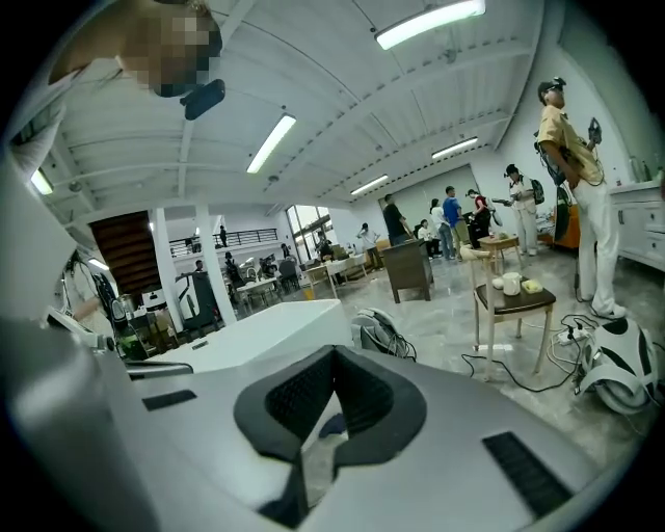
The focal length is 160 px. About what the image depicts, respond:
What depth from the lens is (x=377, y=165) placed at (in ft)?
11.904

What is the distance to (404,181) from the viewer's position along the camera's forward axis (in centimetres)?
442.2

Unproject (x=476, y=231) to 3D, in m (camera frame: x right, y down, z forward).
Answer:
(3.962, -0.985, 3.455)

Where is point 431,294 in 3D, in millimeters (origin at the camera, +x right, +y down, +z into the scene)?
(1301, 380, 1895)

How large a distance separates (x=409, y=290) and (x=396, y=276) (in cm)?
63.0

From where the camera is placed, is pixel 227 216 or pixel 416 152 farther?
pixel 227 216

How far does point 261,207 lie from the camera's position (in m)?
4.322

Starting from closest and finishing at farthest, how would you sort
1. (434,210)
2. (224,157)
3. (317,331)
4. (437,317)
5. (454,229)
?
(317,331) → (437,317) → (224,157) → (454,229) → (434,210)

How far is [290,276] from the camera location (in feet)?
12.946

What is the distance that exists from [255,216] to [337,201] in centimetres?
265.0

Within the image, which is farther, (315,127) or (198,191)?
(198,191)

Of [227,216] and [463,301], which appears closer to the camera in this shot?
[463,301]

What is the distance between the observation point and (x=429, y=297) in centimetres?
173.9

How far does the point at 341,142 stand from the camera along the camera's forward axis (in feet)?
8.384

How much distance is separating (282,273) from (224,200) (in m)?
2.152

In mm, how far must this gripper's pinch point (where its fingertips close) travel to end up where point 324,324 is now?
688

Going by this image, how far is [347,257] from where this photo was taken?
3425 mm

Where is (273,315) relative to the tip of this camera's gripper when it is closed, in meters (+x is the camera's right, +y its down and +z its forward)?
(-0.412, 0.284, 0.905)

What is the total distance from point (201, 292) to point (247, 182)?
2447mm

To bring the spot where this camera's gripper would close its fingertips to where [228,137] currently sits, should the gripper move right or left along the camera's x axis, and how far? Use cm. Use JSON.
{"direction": "left", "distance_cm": 154.3}

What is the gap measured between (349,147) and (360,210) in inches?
92.25

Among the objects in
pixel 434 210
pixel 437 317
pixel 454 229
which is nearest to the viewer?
pixel 437 317

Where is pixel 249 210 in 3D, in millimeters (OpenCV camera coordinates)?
(-2468, -1629, 4099)

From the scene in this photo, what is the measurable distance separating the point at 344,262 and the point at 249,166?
2372 millimetres

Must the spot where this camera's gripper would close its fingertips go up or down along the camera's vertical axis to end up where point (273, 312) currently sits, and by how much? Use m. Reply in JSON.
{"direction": "down", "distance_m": 0.285}

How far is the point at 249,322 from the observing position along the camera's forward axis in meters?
0.969

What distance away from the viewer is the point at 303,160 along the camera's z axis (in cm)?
256.1
